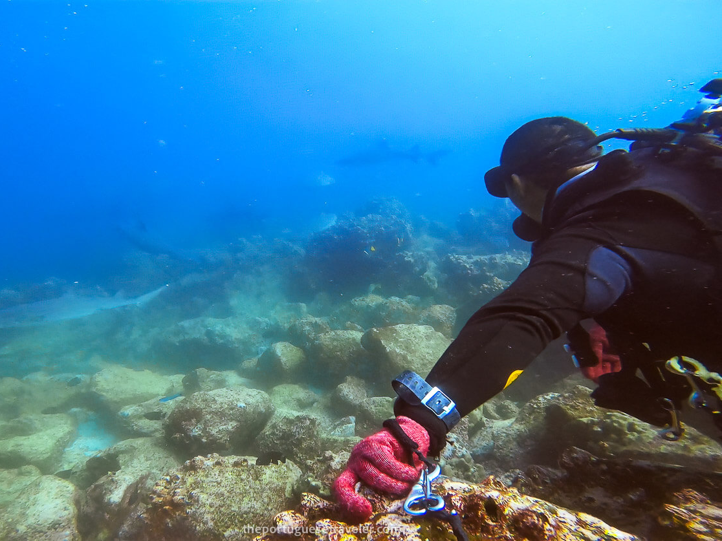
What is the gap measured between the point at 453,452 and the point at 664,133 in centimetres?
327

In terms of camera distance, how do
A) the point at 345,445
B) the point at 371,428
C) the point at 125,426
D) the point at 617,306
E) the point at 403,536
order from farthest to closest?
1. the point at 125,426
2. the point at 371,428
3. the point at 345,445
4. the point at 617,306
5. the point at 403,536

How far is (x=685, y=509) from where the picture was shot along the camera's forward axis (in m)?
1.56

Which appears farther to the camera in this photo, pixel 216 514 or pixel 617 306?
pixel 216 514

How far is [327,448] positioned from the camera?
171 inches

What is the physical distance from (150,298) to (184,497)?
53.0 feet

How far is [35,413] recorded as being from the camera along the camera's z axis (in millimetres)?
8229

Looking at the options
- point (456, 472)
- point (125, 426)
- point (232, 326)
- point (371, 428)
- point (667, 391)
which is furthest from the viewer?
point (232, 326)

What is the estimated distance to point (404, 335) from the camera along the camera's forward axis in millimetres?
7206

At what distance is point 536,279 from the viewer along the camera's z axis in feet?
4.54

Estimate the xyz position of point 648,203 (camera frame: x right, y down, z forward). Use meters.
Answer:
(1.16, -0.27, 1.55)

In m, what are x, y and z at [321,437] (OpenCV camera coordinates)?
(-0.59, 2.32, 4.70)

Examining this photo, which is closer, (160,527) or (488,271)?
(160,527)

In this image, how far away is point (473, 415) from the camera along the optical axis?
17.1ft

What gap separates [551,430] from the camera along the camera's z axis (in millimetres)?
3456

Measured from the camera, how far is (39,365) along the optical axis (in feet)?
37.9

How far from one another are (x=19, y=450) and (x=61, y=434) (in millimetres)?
871

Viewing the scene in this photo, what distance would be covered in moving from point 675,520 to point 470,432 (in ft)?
11.8

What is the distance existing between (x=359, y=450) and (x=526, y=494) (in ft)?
5.07

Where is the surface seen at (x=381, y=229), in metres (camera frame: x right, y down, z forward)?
(0.85, -2.03, 17.01)

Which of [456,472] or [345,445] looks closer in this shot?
[456,472]

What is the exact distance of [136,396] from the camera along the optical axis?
336 inches

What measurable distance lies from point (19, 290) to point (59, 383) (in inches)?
610
